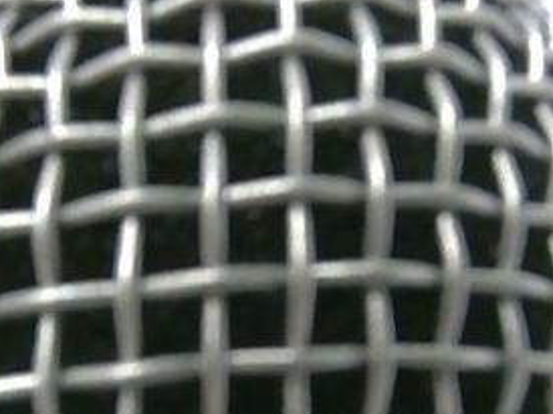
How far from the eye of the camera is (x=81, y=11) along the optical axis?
0.058 metres

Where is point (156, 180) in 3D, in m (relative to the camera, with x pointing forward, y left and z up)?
(0.054, 0.008, 0.002)

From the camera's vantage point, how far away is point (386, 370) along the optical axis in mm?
53

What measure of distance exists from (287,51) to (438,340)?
0.88 inches

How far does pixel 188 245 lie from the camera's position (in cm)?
5.3

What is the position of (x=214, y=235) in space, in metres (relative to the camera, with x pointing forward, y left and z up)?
(0.053, 0.004, -0.002)

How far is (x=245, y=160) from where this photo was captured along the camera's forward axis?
0.054m

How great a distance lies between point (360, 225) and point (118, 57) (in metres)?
0.020

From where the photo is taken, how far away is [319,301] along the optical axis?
0.173 feet

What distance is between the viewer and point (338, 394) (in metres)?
0.052

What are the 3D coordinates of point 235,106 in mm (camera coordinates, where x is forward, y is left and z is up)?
(55, 3, 7)

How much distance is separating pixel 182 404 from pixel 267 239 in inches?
0.49

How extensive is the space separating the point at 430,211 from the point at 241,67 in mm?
16

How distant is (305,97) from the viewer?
56 millimetres

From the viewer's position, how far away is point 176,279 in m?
0.052

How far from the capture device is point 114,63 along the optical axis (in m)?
0.056

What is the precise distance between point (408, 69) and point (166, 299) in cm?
2.3
